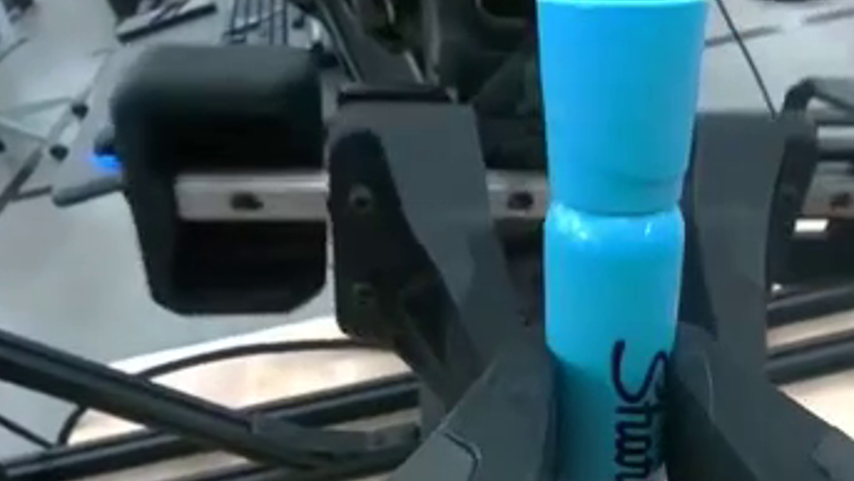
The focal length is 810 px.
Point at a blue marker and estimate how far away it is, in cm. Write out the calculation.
Location: (613, 337)
Edge pixels: (544, 299), (678, 299)
Apparent size = 678 − 544 = 134 px
Actual size ≈ 1.5 cm
Depth = focal length × actual size / apparent size = 810 × 1.5 / 134 = 9.1 cm
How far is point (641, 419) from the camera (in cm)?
9.3
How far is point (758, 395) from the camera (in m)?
0.083
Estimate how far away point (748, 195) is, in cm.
16.4
